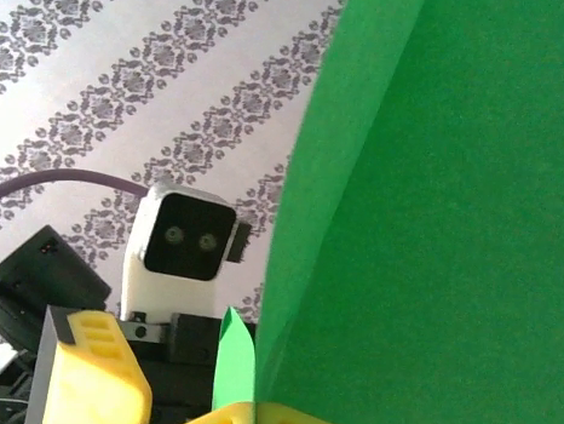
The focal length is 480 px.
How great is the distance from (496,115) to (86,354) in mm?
156

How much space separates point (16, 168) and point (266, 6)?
0.441m

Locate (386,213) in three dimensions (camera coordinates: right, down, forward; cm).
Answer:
(3.2, 0.1, 15.1)

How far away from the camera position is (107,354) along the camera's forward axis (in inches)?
6.12

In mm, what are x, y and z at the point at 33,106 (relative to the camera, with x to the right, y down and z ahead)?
(-355, -151, 666)

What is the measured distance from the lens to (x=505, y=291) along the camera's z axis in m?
0.146

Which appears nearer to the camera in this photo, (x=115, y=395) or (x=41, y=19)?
(x=115, y=395)

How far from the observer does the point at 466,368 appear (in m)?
0.138

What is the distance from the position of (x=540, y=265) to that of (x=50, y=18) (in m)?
0.711

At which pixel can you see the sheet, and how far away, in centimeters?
(468,219), 15.2 centimeters

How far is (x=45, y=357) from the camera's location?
159 mm

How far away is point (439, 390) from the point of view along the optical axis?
0.446 ft

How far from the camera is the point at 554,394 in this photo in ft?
0.456

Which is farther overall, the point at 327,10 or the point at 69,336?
the point at 327,10

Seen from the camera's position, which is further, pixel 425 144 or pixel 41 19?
pixel 41 19

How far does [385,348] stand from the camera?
13.9cm

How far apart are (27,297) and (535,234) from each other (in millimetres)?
248

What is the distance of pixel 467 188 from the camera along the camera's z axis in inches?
6.10
